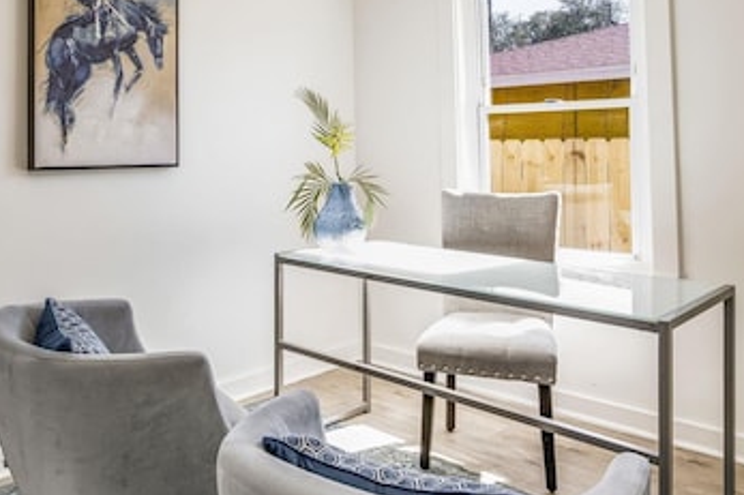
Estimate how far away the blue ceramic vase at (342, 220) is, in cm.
299.0
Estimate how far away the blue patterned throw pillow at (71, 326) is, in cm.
193.5
